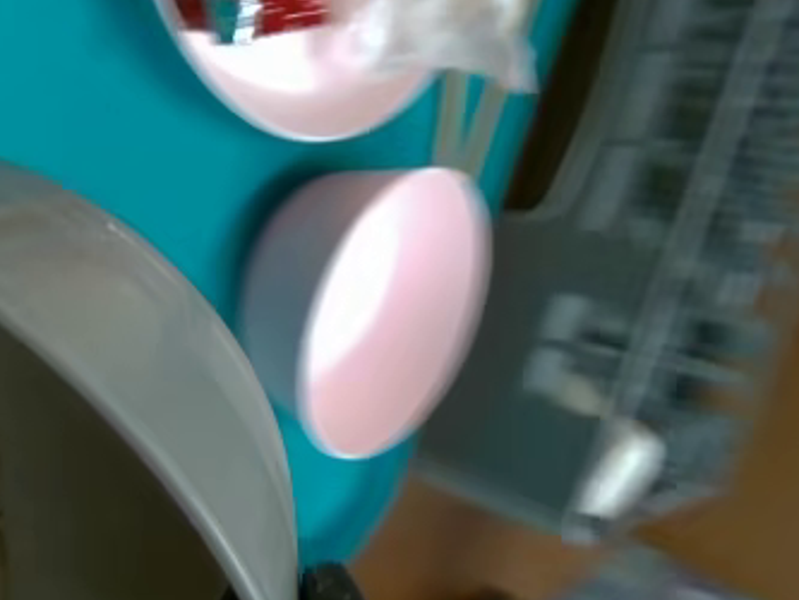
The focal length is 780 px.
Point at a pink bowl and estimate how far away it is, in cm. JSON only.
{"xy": [370, 262], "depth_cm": 34.4}
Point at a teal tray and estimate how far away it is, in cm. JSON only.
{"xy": [97, 111], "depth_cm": 23.0}
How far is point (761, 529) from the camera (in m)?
0.916
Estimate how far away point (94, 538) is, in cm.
12.0
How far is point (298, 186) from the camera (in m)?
0.308
